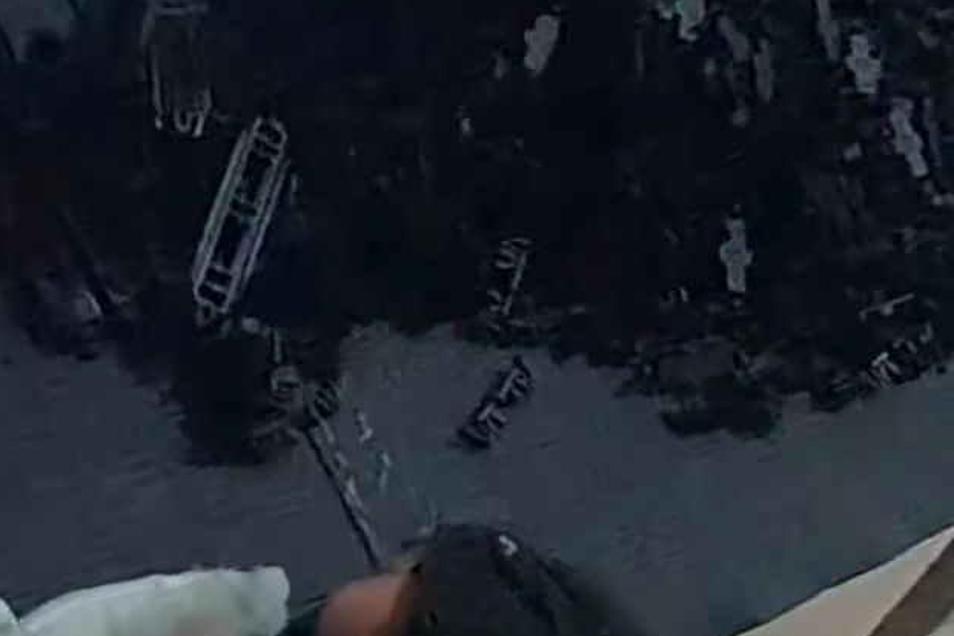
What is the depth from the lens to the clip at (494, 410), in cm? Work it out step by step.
Opposite edges: (527, 363), (466, 451)
Physical size parallel to the image plane ≈ 3.7 cm
Apparent size = √((527 - 466)² + (451 - 363)²) = 107 px
Focal length ≈ 1210 px
Distance = focal length · physical size / apparent size = 1210 · 3.7 / 107 = 41.8 cm
